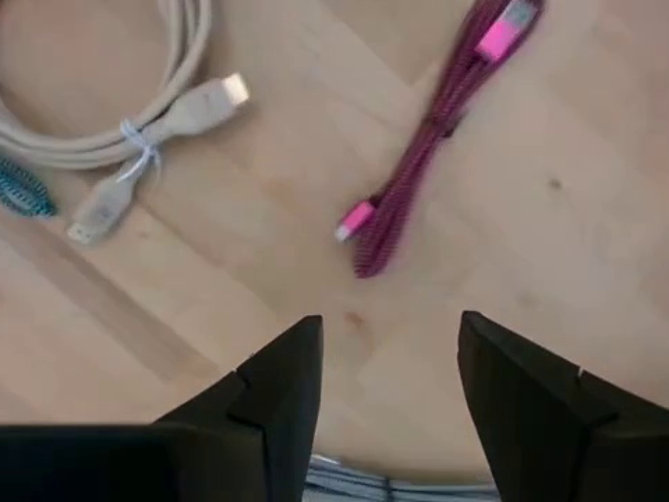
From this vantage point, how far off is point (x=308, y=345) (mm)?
87

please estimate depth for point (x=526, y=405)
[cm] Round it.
7

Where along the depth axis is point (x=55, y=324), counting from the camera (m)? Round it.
0.26

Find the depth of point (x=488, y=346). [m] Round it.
0.09

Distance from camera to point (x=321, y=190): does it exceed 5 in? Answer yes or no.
yes

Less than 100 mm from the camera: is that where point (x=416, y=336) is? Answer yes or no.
no

